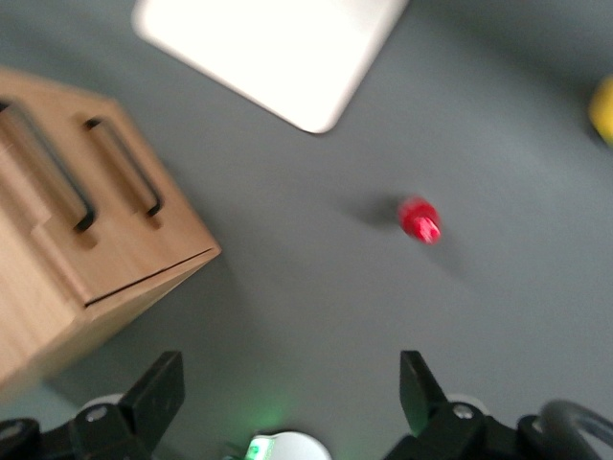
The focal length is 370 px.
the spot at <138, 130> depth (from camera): 0.659 meters
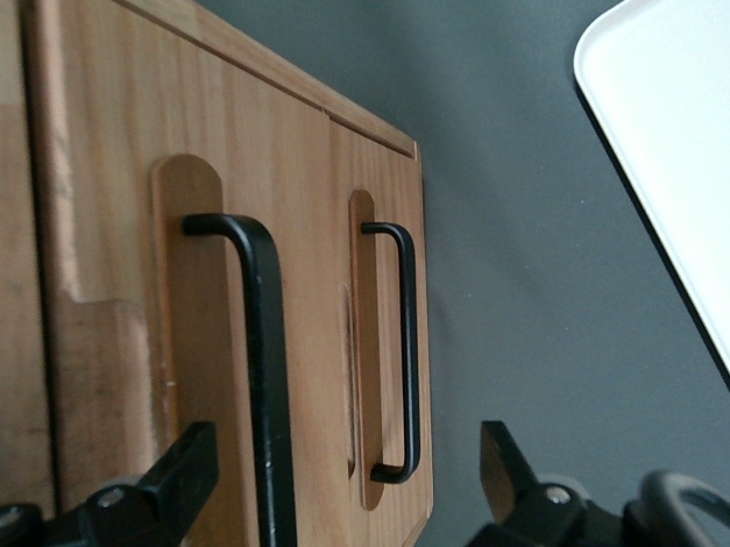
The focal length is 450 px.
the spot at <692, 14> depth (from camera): 0.298 meters
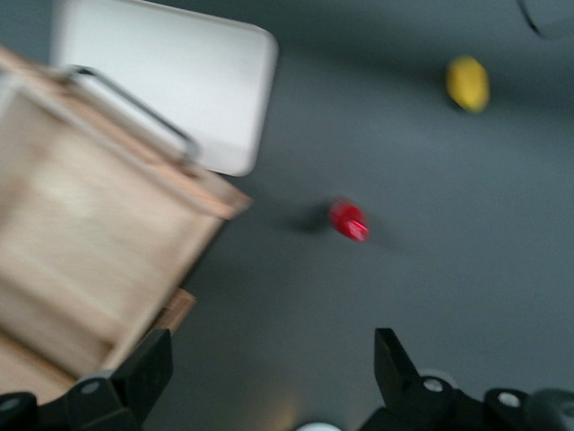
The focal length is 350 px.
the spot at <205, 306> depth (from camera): 0.710 meters
